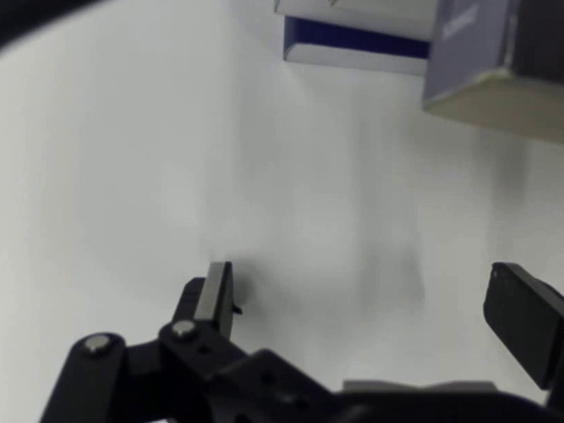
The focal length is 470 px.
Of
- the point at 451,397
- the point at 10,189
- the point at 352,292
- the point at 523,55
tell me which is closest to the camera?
the point at 523,55

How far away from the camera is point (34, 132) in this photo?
0.142m

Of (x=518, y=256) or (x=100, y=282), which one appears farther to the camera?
(x=518, y=256)

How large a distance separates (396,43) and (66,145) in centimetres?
10.8

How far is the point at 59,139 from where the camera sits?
0.144 meters

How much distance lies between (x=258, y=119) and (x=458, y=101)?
0.287 ft

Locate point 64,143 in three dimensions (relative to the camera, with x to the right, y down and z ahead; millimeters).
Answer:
(-68, -21, 144)

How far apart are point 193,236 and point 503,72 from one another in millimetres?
109

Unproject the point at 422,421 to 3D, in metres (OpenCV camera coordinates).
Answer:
(0.023, 0.035, 0.079)

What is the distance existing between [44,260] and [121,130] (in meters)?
0.047

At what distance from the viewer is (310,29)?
144 mm

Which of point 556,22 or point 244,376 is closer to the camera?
point 556,22

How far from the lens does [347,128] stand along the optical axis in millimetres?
164

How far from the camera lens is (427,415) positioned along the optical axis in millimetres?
81

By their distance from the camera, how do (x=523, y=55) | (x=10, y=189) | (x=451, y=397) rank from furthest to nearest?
(x=10, y=189), (x=451, y=397), (x=523, y=55)

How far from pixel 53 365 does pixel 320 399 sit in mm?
101

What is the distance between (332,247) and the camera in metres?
0.164

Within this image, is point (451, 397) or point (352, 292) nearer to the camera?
point (451, 397)

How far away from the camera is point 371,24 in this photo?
0.459ft

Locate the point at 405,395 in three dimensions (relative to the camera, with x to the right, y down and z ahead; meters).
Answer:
(0.022, 0.034, 0.086)

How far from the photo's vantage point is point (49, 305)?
0.473 ft

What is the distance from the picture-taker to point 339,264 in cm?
16.4

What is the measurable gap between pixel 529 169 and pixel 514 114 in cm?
11.1
